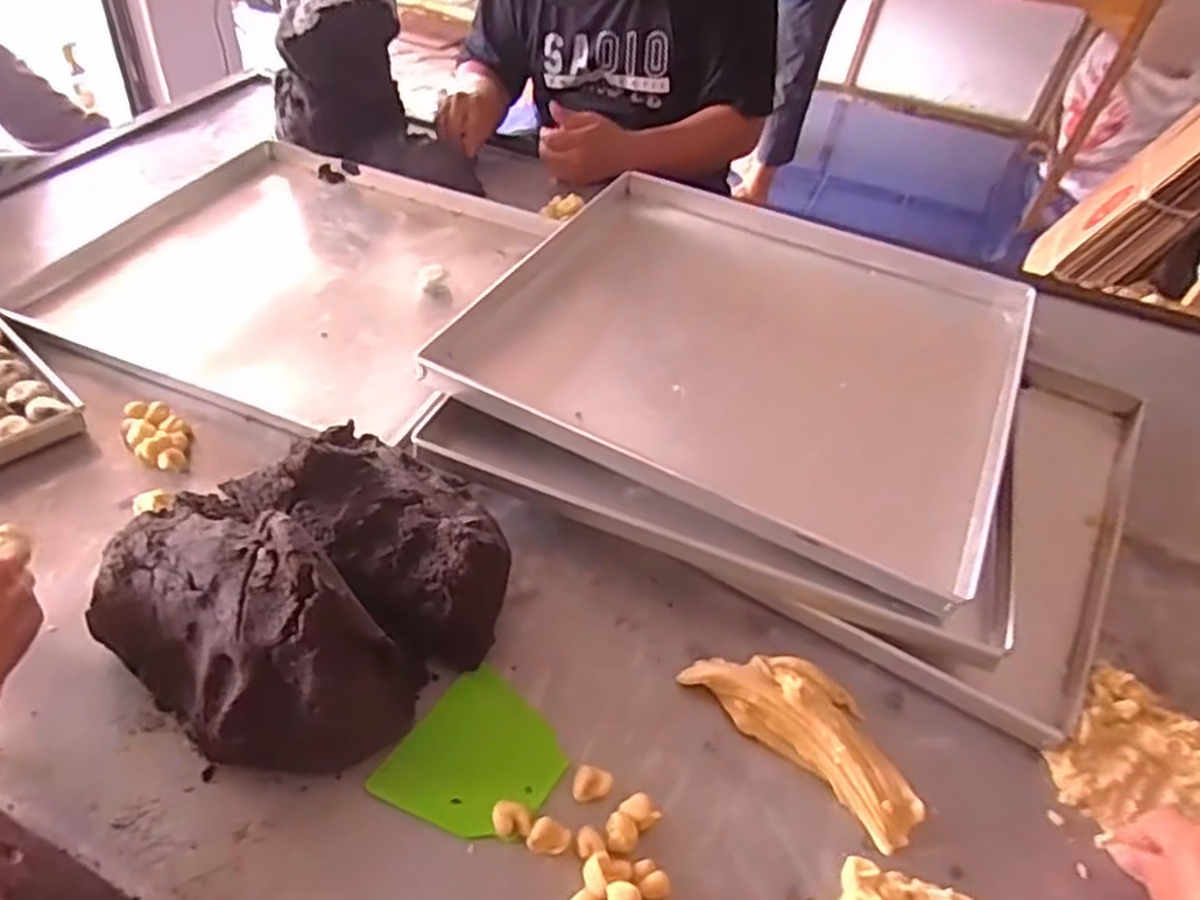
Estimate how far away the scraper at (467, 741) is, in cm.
55.0
